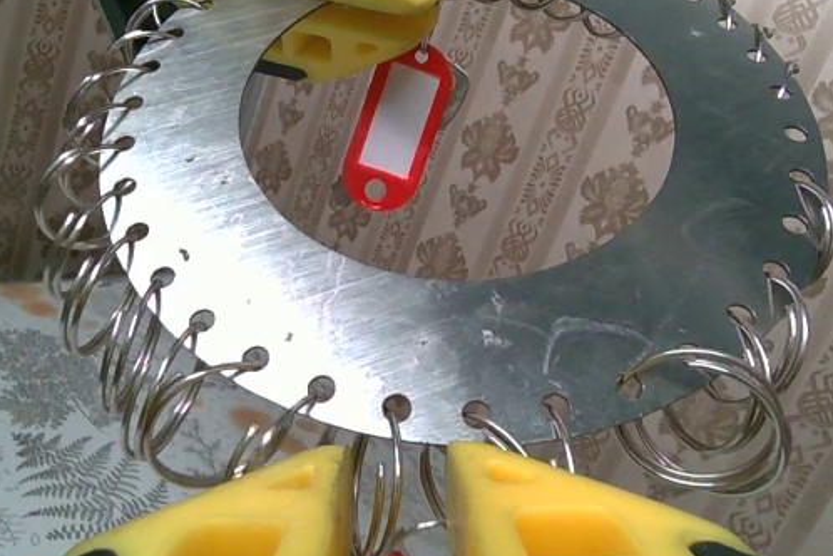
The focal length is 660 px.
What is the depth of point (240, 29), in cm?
14.3
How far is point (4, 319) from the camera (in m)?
0.60
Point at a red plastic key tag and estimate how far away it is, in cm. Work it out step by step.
Pixel: (397, 131)
Endpoints: (369, 210), (427, 44)
Apparent size = √((427 − 369)² + (210 − 44)²) = 176 px
Actual size ≈ 4.8 cm
Depth = focal length × actual size ÷ apparent size = 660 × 4.8 ÷ 176 = 18.0 cm
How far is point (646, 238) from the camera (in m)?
0.11
